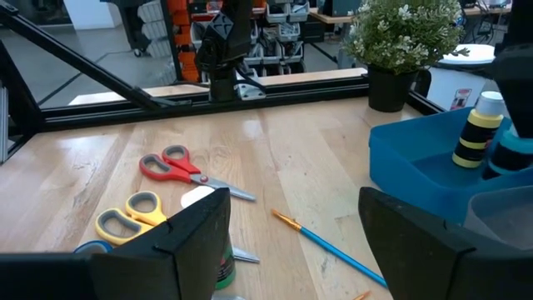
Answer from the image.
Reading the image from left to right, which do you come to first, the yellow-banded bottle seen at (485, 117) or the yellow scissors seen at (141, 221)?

the yellow scissors

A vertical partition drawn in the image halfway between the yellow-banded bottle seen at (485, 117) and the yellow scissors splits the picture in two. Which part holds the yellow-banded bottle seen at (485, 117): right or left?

right

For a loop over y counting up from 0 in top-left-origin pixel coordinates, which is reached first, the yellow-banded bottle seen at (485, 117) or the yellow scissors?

the yellow-banded bottle

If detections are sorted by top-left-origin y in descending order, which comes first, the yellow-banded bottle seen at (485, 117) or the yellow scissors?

the yellow scissors

